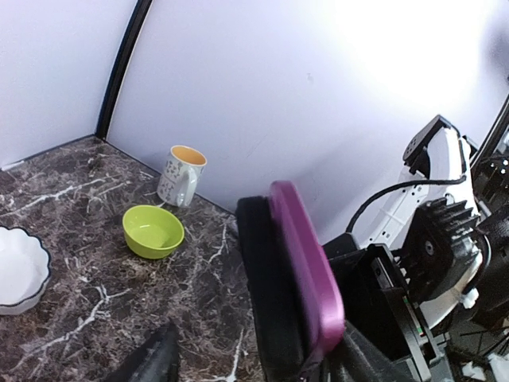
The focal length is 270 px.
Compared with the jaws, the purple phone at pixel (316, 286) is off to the right.
